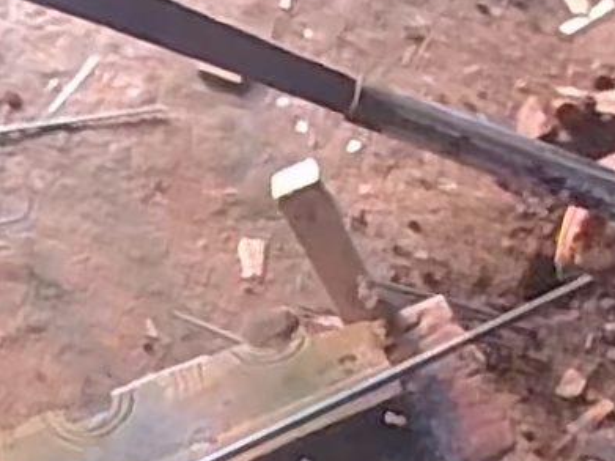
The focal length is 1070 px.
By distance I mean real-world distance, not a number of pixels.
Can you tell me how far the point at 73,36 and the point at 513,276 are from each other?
0.79 m

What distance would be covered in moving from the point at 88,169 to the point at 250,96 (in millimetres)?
270

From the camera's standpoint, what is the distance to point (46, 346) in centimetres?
153.5

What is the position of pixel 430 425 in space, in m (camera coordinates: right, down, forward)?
(0.081, 0.129, 0.703)

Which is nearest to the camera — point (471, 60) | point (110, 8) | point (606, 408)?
point (110, 8)

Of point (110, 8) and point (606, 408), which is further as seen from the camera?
point (606, 408)

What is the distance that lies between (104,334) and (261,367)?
877 mm

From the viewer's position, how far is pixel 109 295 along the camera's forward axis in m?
1.57

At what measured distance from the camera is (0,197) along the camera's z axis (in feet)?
5.37

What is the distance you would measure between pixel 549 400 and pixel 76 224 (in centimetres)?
73.9

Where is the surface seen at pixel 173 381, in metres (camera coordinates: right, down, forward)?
(-0.087, 0.099, 0.710)

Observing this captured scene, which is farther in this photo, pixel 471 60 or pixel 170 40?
pixel 471 60

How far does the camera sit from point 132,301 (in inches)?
61.61

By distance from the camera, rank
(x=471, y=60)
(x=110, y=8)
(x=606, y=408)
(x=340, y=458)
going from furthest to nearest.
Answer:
(x=471, y=60), (x=606, y=408), (x=340, y=458), (x=110, y=8)

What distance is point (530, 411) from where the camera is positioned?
4.942ft

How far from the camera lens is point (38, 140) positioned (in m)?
1.68

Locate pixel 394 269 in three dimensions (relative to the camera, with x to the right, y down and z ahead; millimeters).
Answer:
(128, 58, 1579)

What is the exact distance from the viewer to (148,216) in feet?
5.30

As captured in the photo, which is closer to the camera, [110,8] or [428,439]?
[110,8]

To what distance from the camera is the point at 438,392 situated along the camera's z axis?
0.71 meters

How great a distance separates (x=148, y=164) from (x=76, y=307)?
0.810 ft

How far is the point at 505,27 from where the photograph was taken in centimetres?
178.0

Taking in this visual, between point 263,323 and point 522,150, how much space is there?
3.367ft
